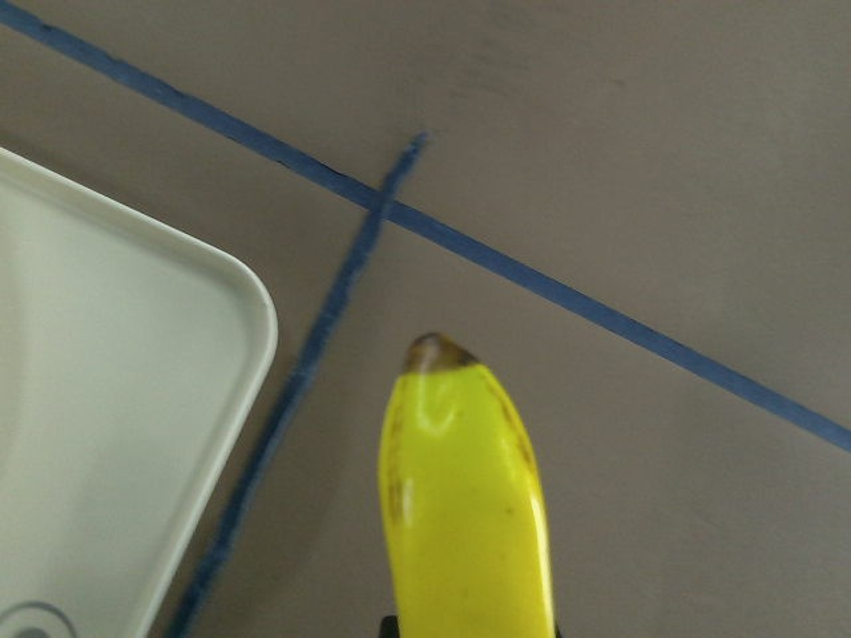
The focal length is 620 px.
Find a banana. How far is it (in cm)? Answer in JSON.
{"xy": [459, 485], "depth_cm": 12.7}
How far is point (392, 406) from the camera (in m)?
0.147
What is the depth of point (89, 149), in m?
0.270
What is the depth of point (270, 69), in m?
0.284
